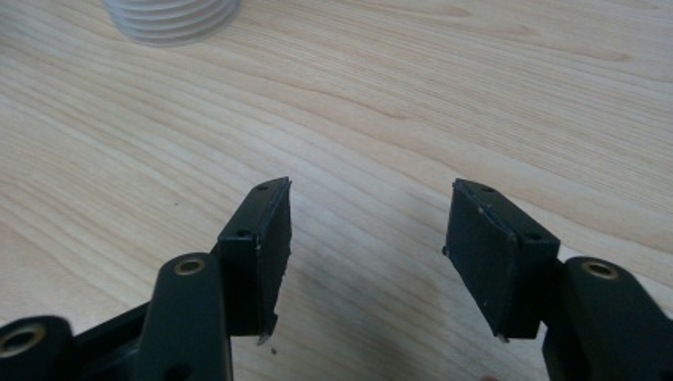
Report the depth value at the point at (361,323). 10.8 centimeters
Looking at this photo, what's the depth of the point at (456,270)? 11.7 centimeters
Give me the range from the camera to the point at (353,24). 19.2 centimeters
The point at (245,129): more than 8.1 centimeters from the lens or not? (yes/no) Yes
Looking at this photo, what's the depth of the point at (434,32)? 18.9 centimeters
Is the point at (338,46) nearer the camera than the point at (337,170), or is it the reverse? The point at (337,170)
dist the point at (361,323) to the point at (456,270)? 3.7 centimeters
